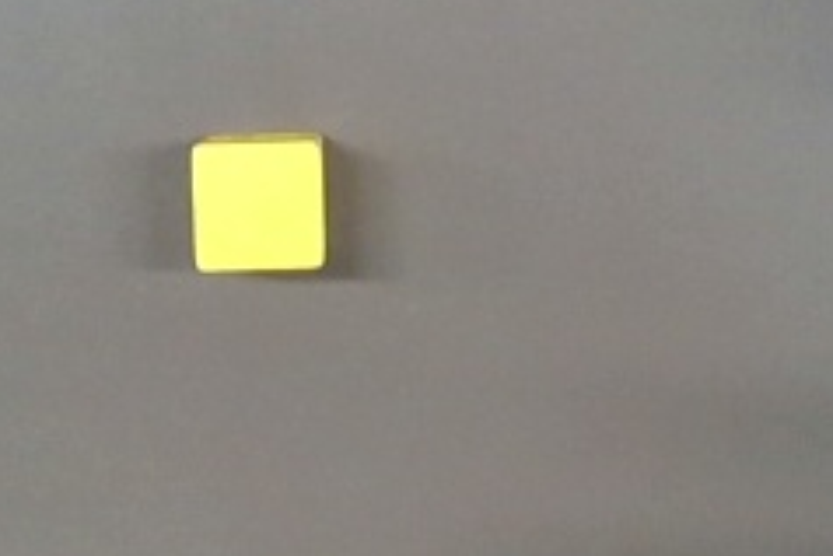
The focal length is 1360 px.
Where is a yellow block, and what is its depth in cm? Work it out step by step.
Position in the image: (257, 183)
Opposite edges: (259, 138), (259, 271)
Size in pixels = 271 - 138 = 133 px
Actual size: about 5.1 cm
Depth = focal length * actual size / size in pixels = 1360 * 5.1 / 133 = 52.2 cm
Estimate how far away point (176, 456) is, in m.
0.589
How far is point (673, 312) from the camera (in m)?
0.574
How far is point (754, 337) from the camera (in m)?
0.575
